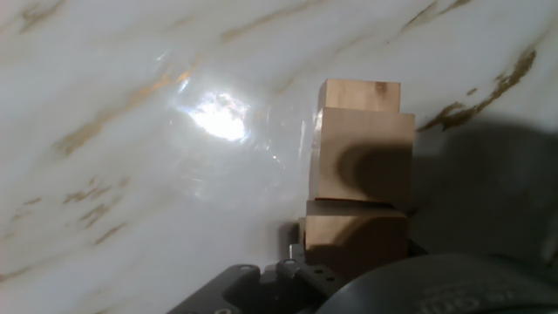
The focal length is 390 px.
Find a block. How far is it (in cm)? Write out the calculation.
Location: (357, 230)
Opposite edges: (305, 240), (407, 240)
Apparent span = 407 − 305 = 102 px
Real span ≈ 4.5 cm
Depth = focal length × real span ÷ apparent span = 390 × 4.5 ÷ 102 = 17.2 cm
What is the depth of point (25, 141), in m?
0.30
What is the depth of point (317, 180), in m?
0.21
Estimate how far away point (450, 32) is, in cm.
30.4
